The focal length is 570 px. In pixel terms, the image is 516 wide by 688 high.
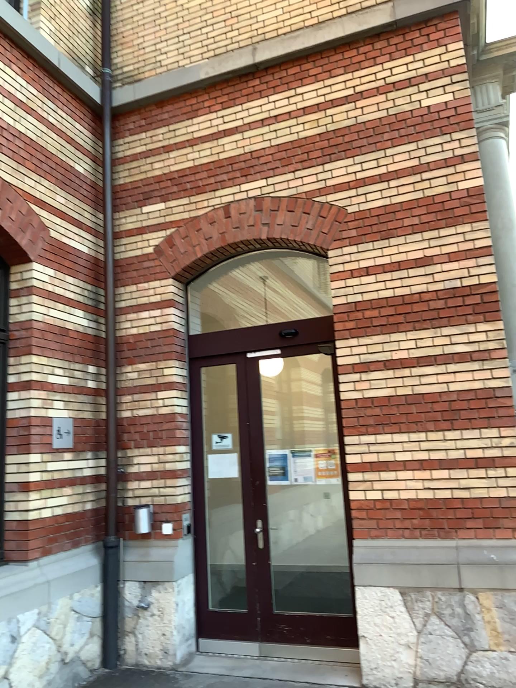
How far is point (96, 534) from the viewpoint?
471 centimetres

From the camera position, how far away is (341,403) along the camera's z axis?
4.59m

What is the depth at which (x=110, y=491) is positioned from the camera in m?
4.86

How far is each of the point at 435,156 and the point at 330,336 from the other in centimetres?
168

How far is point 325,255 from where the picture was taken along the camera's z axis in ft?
16.0

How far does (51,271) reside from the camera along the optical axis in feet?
15.9

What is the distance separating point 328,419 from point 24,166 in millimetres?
3301

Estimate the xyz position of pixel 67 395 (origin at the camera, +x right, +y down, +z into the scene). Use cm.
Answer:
(-161, 50, 484)

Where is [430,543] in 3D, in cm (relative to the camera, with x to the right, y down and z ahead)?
(125, 149, 413)

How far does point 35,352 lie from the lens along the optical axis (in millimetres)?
4660

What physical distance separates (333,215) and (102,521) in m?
3.23

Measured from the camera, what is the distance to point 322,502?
4.88 meters

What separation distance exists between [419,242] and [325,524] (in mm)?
2482

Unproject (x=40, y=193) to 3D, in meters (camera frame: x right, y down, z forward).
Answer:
(-1.82, -1.20, 4.80)

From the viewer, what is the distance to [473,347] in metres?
4.29

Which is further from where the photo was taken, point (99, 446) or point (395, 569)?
point (99, 446)

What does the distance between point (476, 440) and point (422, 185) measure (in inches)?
80.7

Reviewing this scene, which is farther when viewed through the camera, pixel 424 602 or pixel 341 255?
pixel 341 255

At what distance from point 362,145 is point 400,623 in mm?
3789

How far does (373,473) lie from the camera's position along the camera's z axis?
14.4 ft
